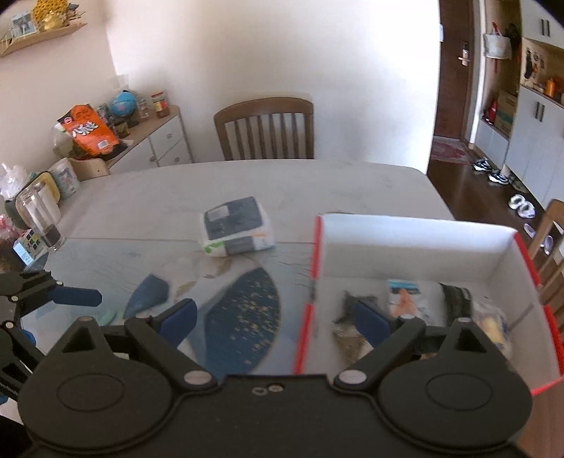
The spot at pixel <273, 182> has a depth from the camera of 57.3 centimetres.
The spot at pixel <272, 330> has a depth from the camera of 31.8 centimetres.
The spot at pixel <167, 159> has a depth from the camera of 115.7 centimetres.
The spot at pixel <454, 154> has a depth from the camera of 215.7 centimetres.
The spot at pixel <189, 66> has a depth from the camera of 102.7 centimetres.
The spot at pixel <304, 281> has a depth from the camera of 37.0 centimetres.
